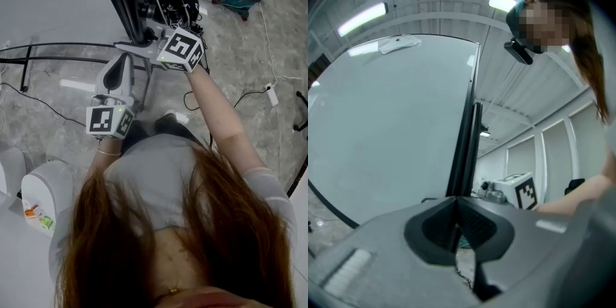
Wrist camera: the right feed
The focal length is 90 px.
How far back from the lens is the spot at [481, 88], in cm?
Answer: 167.4
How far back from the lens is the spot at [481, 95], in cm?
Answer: 187.0
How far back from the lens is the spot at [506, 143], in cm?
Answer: 365.1
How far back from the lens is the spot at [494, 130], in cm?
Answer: 324.0
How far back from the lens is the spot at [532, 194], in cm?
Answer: 12.1
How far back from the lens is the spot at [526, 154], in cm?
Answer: 256.9
